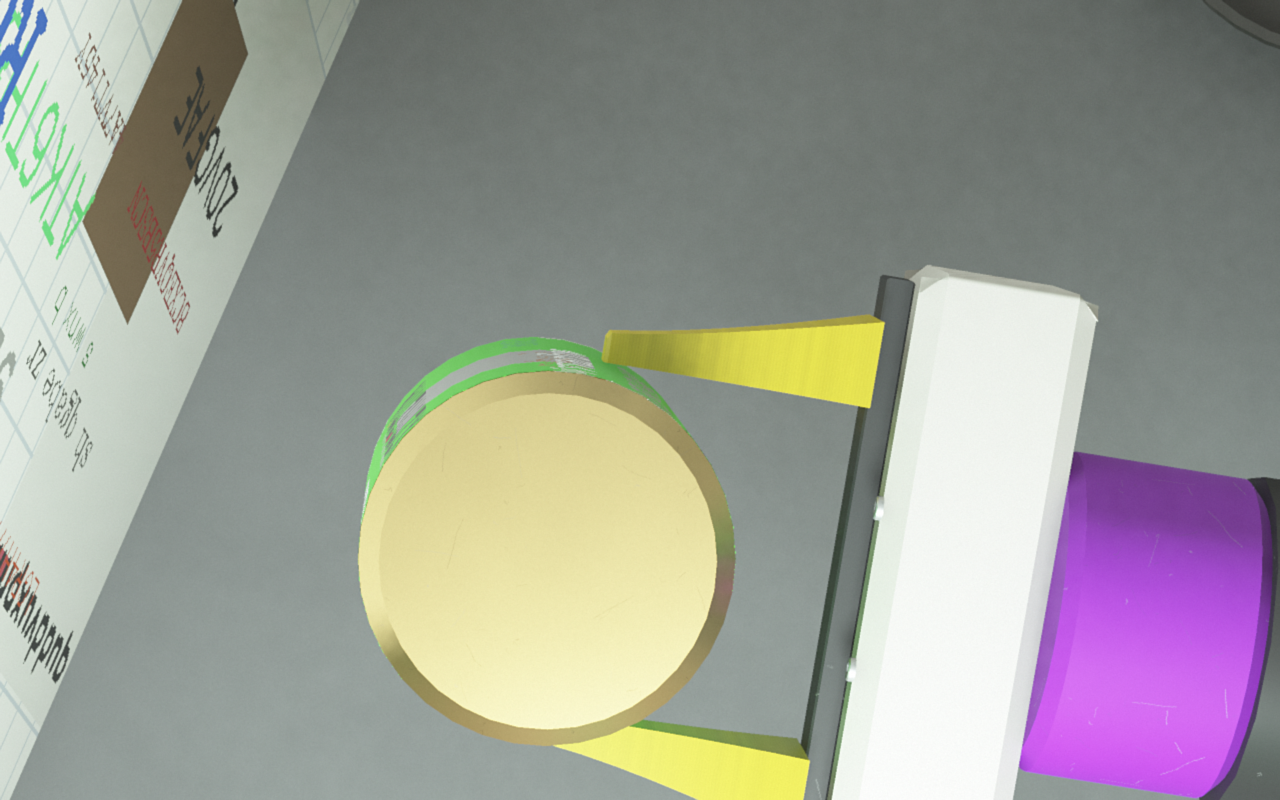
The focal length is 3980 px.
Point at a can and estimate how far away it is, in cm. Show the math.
Pixel: (543, 544)
Edges: (383, 651), (692, 438)
Size in the image = sqrt((692 - 383)^2 + (651 - 438)^2) = 375 px
Physical size: about 7.3 cm
Depth = focal length * physical size / size in the image = 3980 * 7.3 / 375 = 77.5 cm
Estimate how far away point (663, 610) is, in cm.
77.8
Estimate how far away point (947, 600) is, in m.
0.82
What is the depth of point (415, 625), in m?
0.78
